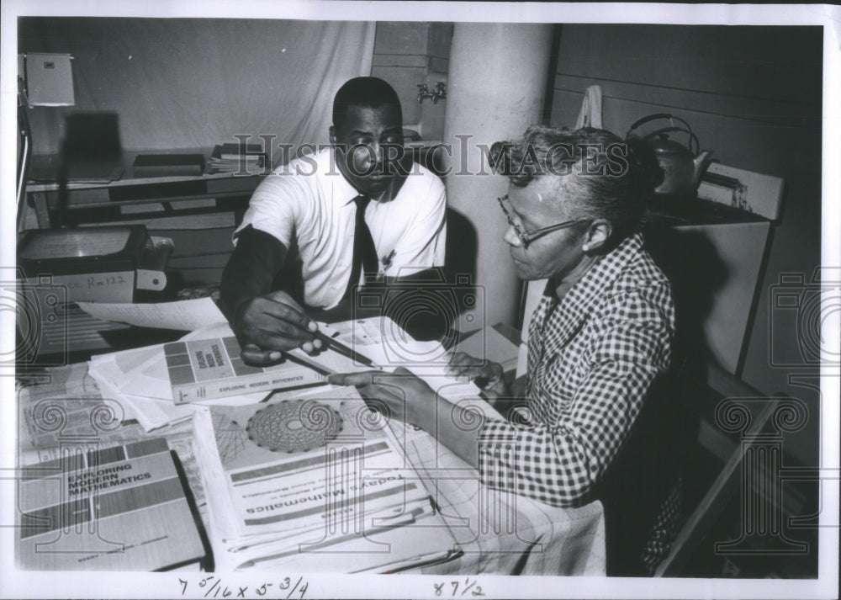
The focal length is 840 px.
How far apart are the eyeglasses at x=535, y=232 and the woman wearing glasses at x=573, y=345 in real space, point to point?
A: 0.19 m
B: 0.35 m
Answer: A
